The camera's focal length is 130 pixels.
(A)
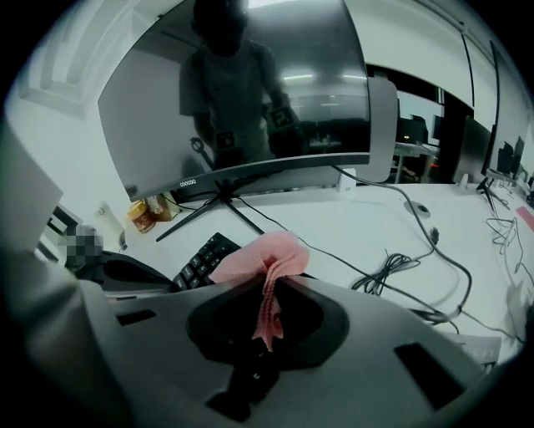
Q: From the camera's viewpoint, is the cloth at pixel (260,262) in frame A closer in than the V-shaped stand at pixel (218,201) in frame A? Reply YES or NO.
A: YES
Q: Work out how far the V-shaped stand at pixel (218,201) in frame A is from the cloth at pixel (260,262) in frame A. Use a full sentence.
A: The estimated distance from the cloth at pixel (260,262) in frame A to the V-shaped stand at pixel (218,201) in frame A is 25.5 cm.
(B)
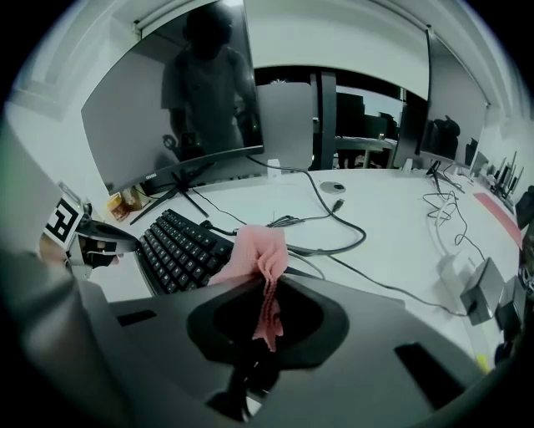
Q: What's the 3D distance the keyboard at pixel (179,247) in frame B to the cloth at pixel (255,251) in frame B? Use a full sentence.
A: From the keyboard at pixel (179,247) in frame B to the cloth at pixel (255,251) in frame B it is 13.9 cm.
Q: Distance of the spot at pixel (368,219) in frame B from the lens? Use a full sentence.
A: The camera's distance to the spot at pixel (368,219) in frame B comes out to 20.2 cm.
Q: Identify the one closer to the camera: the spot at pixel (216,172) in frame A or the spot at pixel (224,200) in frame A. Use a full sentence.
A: Between the spot at pixel (216,172) in frame A and the spot at pixel (224,200) in frame A, the one that comes first in depth is the spot at pixel (216,172) in frame A.
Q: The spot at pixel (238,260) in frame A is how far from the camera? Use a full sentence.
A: Relative to the camera, the spot at pixel (238,260) in frame A sits at a depth of 11.8 cm.
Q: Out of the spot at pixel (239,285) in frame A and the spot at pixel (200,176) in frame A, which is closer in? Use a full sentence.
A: Weighing the spot at pixel (239,285) in frame A against the spot at pixel (200,176) in frame A for camera distance, the nearer is the spot at pixel (239,285) in frame A.
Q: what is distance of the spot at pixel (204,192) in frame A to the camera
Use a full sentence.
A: Seen from the camera, the spot at pixel (204,192) in frame A lies at a depth of 33.3 cm.
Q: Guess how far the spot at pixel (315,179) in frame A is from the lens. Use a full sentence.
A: In camera coordinates, the spot at pixel (315,179) in frame A has a depth of 28.8 cm.
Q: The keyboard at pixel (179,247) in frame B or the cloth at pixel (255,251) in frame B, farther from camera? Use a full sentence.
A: For the keyboard at pixel (179,247) in frame B versus the cloth at pixel (255,251) in frame B, the deeper object is the keyboard.
